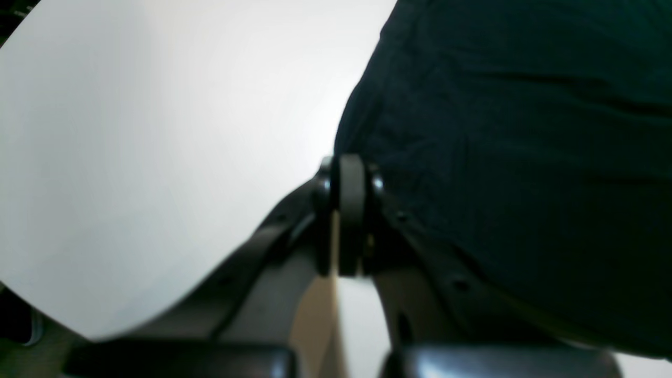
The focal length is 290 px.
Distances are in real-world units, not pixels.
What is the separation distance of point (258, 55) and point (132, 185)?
0.357ft

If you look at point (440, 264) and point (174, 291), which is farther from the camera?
point (174, 291)

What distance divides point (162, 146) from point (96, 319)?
0.090 m

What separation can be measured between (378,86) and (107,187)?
162mm

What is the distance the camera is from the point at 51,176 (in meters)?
0.150

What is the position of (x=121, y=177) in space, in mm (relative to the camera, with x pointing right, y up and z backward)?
(-117, 8, -151)

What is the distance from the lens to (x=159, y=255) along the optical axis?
13.7 cm

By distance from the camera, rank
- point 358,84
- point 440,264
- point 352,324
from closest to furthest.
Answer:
point 440,264 → point 352,324 → point 358,84

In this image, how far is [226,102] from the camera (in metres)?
0.172

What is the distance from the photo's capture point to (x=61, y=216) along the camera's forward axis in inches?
5.59

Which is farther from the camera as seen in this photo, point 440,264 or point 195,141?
point 195,141

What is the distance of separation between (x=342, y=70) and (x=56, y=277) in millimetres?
187

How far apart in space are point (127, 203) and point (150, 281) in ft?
0.142

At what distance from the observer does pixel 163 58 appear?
18.2 cm

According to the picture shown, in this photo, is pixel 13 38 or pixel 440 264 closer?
pixel 440 264

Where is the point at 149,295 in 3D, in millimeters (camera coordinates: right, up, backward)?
(-88, -48, -130)

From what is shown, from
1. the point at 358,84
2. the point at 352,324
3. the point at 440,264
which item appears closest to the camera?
the point at 440,264

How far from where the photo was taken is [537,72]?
192 millimetres

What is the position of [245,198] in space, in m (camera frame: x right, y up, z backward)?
(-0.051, -0.003, -0.150)

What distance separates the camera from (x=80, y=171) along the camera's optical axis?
151 mm

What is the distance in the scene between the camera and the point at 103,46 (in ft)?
0.600

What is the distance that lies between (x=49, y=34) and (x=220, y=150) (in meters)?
0.154

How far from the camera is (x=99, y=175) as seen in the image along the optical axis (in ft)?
0.495
